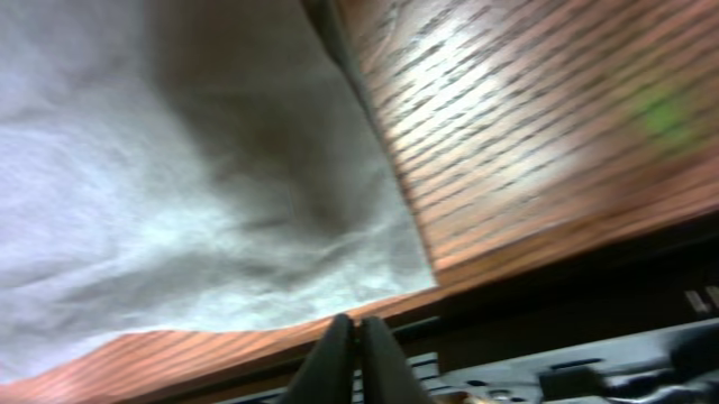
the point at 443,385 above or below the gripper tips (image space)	below
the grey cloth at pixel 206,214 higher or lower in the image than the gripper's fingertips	higher
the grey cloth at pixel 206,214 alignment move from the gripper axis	4.2 centimeters to the left and 2.6 centimeters up
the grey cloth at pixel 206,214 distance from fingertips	5.2 centimeters
